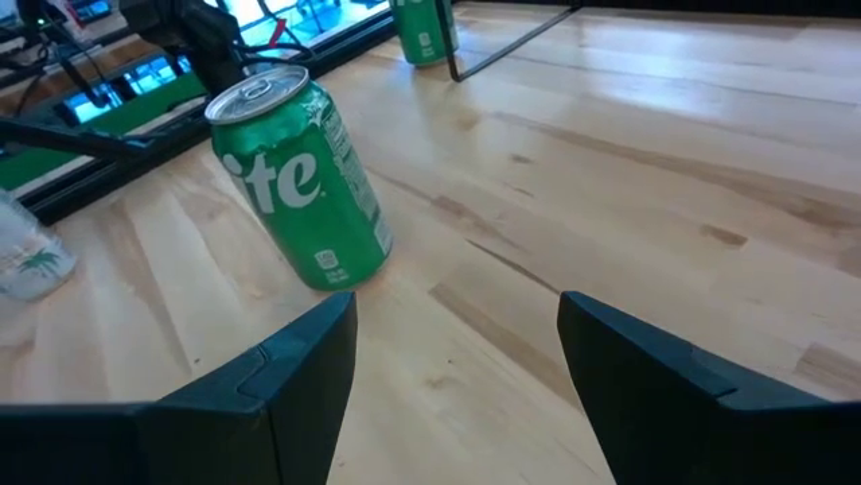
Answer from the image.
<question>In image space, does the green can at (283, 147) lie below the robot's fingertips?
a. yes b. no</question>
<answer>b.</answer>
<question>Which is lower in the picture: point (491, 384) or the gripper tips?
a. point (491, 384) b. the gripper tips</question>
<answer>a.</answer>
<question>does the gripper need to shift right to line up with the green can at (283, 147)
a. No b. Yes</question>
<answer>a.</answer>
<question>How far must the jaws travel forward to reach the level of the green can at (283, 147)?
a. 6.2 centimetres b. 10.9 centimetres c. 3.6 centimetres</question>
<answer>b.</answer>
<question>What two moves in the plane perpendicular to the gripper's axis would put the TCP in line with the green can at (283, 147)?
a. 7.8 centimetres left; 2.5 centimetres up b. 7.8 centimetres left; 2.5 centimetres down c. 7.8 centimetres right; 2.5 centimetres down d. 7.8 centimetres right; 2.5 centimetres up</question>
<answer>a.</answer>
